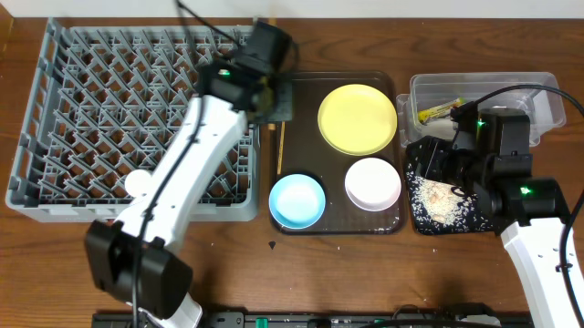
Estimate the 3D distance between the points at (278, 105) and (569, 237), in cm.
43.2
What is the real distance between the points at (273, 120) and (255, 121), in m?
0.030
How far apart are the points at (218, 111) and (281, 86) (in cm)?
21.5
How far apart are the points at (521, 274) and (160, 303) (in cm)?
41.2
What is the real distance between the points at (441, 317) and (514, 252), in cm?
26.6
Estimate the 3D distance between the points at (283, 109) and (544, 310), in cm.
44.1
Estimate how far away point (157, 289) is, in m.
0.429
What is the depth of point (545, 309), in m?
0.443
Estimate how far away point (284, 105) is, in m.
0.676
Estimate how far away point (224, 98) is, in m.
0.489
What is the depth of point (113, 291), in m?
0.472
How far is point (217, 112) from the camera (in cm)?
48.2
